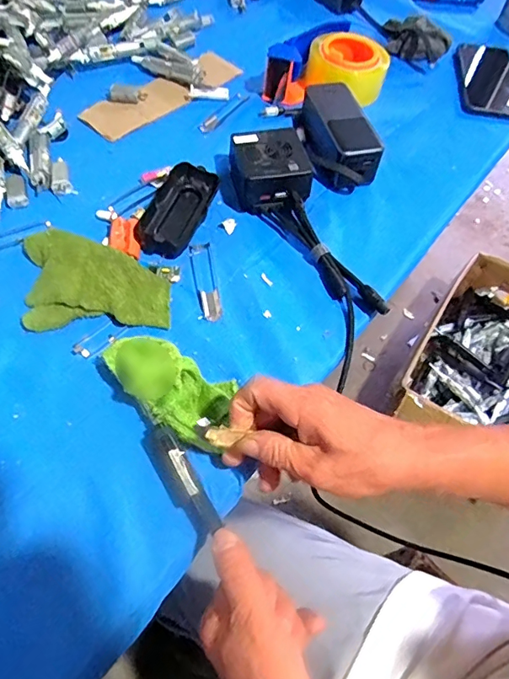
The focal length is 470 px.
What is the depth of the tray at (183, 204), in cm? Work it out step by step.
Opposite edges: (202, 167), (150, 255)
True span ~ 10.6 cm
Span in the image = sqrt((202 - 150)**2 + (255 - 167)**2) = 102 px
Depth = focal length * true span / span in the image = 470 * 10.6 / 102 = 48.8 cm
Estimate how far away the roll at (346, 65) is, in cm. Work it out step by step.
Opposite edges: (308, 53), (384, 79)
True span ~ 10.6 cm
Span in the image = sqrt((384 - 308)**2 + (79 - 53)**2) = 80 px
Depth = focal length * true span / span in the image = 470 * 10.6 / 80 = 62.3 cm
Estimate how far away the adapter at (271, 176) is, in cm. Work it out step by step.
Opposite edges: (260, 130), (260, 213)
True span ~ 9.0 cm
Span in the image = 213 - 130 = 83 px
Depth = focal length * true span / span in the image = 470 * 9.0 / 83 = 51.0 cm
